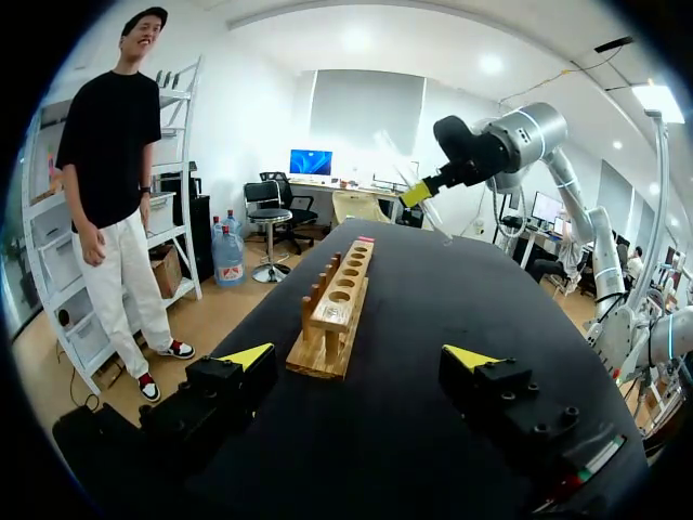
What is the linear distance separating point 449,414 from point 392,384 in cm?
7.7

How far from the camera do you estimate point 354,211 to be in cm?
214.2

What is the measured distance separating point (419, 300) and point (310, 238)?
2338 millimetres

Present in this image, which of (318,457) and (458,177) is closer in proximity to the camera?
(318,457)

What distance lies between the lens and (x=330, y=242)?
26.28 inches

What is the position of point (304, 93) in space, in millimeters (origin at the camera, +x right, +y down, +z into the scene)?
(-736, -2405, 2487)

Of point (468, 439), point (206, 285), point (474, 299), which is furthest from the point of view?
point (206, 285)

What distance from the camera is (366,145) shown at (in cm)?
261.5

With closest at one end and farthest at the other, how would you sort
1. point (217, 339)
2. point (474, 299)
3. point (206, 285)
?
point (474, 299)
point (217, 339)
point (206, 285)

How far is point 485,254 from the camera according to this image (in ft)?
2.562

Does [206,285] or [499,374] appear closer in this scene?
[499,374]

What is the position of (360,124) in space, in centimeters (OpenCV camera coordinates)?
(3.6, -179.9, 252.4)

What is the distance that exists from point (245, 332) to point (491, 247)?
38.74 inches

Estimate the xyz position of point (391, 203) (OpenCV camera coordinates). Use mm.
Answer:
(386, -695, 2491)

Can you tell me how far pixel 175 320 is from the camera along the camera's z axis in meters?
1.162

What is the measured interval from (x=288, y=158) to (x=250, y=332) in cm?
306.9

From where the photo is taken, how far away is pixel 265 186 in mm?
1754

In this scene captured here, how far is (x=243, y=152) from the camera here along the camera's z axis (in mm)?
2055

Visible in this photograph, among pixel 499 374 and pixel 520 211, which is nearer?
pixel 499 374

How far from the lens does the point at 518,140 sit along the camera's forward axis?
0.245 m

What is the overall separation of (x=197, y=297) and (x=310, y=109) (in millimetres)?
2703

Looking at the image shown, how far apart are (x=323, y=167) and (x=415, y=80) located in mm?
1703

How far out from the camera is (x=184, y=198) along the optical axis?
1.128m
